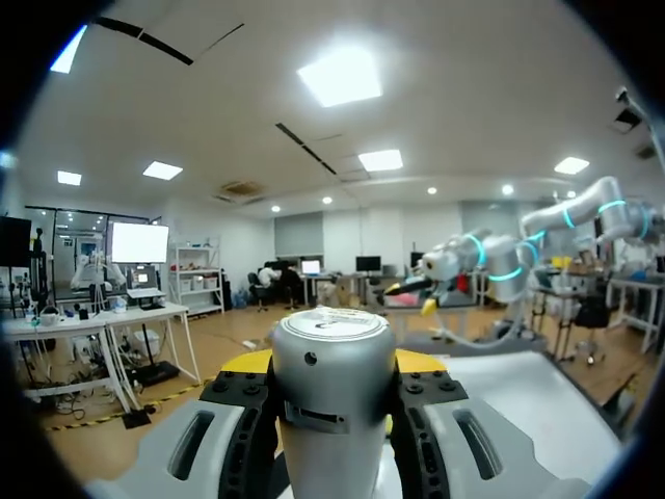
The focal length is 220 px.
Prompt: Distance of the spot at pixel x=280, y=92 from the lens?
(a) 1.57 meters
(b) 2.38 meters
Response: (a) 1.57 meters

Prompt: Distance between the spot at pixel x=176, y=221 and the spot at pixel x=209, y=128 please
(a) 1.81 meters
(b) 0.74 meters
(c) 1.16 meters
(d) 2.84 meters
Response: (d) 2.84 meters

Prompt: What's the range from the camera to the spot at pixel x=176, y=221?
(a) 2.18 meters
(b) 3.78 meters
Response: (b) 3.78 meters

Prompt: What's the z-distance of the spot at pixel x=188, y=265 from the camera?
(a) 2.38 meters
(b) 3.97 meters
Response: (b) 3.97 meters

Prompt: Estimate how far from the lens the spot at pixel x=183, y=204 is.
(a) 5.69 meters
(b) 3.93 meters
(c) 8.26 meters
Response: (b) 3.93 meters

